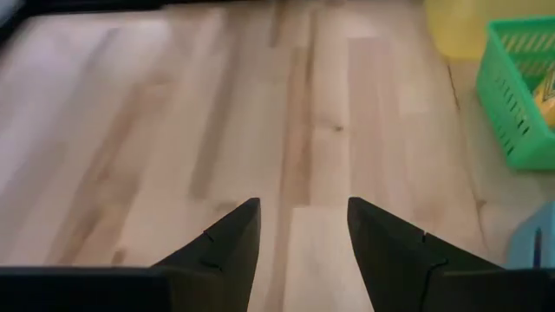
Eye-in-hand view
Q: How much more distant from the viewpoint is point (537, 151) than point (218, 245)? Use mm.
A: 109
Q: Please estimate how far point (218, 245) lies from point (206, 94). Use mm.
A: 245
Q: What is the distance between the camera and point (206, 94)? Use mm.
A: 288
